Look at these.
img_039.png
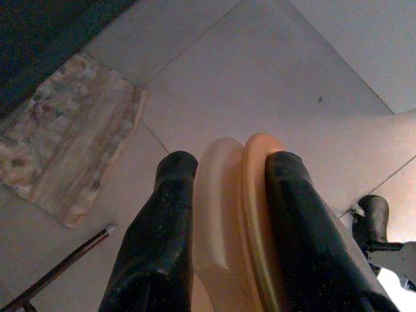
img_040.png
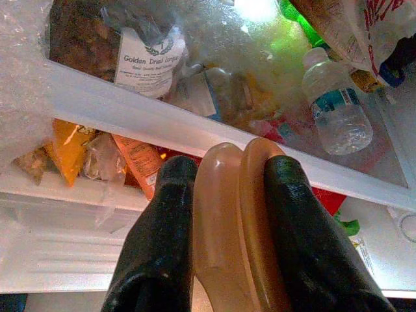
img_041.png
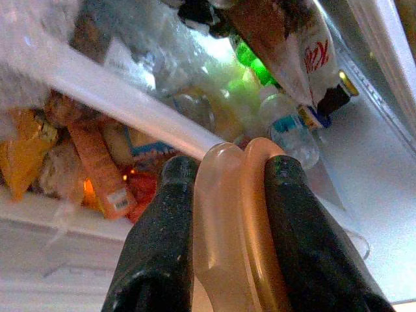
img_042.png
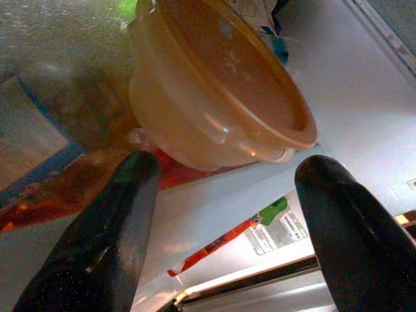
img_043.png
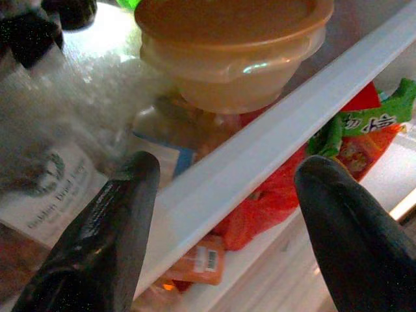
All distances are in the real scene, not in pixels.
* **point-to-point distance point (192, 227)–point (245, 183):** 1.3 inches
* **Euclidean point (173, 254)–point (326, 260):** 2.4 inches
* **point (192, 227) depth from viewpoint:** 4.6 inches
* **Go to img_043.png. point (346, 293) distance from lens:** 2.7 inches
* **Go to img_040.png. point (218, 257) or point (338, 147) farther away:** point (338, 147)
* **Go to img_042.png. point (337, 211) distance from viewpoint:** 2.9 inches
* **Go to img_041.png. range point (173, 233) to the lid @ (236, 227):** 0.9 inches
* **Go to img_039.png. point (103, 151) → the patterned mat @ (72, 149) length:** 2.9 inches
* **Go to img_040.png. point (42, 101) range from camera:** 5.3 inches
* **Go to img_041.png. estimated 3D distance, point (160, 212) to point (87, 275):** 8.5 inches
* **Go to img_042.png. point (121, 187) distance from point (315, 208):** 2.5 inches
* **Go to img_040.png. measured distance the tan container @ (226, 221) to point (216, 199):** 0.3 inches
